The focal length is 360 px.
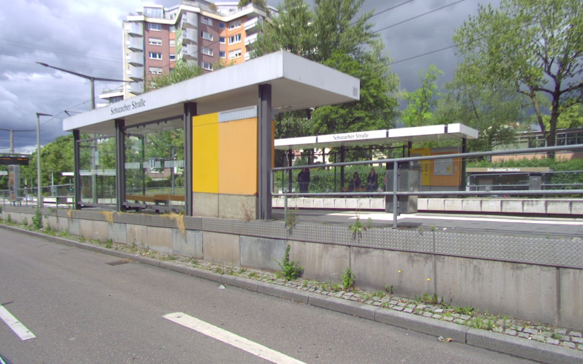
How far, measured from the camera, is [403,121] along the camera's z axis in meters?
61.5

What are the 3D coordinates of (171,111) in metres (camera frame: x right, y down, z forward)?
(-2.93, -1.68, 8.93)

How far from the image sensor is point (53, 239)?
1221cm

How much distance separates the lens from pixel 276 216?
6665 millimetres

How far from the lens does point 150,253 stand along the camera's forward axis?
27.6 ft

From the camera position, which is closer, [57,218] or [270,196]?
[270,196]

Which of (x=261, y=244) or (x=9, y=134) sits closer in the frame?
(x=261, y=244)

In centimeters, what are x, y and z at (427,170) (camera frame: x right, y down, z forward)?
(573, -46, 1523)

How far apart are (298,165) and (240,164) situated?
1344 mm

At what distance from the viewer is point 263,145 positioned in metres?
6.21

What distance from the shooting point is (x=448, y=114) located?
1415 inches

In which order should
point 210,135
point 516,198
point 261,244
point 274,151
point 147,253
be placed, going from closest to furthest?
point 261,244 < point 274,151 < point 210,135 < point 147,253 < point 516,198

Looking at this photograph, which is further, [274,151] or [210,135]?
[210,135]

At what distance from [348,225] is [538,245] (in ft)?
7.60

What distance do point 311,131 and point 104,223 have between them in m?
27.6

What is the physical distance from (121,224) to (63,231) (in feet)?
16.3

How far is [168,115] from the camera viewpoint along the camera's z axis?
9.56m

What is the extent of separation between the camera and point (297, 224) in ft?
18.5

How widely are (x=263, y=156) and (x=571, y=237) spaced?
4363 millimetres

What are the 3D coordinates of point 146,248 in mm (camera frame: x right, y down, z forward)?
(-3578, 1593, 8936)

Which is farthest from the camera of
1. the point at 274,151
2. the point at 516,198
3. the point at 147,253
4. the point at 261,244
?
the point at 516,198

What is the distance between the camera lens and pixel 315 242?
5391 millimetres

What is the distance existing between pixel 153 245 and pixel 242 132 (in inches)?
156
